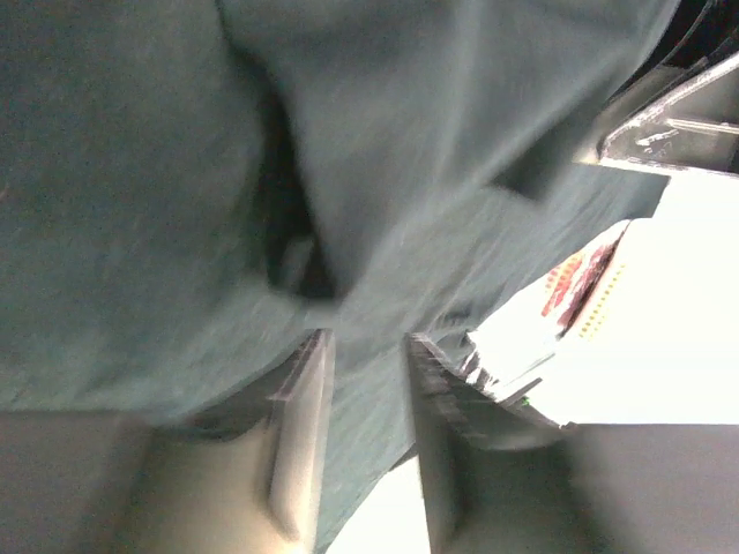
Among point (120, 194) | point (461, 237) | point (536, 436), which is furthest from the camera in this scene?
point (461, 237)

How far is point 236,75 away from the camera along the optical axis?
4.95 inches

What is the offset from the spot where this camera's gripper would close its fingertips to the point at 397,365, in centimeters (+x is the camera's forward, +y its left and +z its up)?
(15.8, -2.0, -3.8)

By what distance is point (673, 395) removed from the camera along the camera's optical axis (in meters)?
0.790

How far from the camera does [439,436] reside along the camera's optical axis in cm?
10.3

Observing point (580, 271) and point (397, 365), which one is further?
point (580, 271)

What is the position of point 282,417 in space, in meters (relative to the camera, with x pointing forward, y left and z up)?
(0.097, 0.019, -0.029)

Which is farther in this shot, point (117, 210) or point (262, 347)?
point (262, 347)

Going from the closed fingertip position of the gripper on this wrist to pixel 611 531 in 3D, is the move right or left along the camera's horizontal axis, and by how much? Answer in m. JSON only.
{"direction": "right", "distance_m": 0.022}

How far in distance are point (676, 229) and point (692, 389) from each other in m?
0.354

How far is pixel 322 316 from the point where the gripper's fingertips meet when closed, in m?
0.072

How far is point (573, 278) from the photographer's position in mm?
545

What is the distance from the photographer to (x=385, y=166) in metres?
0.151

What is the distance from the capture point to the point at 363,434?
325 millimetres

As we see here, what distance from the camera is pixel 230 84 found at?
0.126 metres

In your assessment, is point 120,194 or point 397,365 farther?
point 397,365

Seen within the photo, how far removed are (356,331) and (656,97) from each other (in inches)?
7.38

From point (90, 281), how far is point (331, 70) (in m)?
0.094

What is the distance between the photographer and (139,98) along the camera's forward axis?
0.367 ft

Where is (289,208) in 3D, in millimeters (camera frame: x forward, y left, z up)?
(165, 30, 27)

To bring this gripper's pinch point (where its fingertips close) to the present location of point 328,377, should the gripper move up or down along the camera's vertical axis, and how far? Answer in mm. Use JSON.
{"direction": "down", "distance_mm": 35}

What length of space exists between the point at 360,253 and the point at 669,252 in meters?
0.611

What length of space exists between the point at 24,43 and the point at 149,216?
0.051 metres

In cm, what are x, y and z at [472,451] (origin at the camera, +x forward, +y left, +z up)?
(7.1, -1.6, -2.7)

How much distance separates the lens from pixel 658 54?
233 millimetres

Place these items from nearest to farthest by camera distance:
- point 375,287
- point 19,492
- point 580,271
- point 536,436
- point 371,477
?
point 19,492 → point 536,436 → point 375,287 → point 371,477 → point 580,271

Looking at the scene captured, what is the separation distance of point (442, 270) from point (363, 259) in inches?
5.25
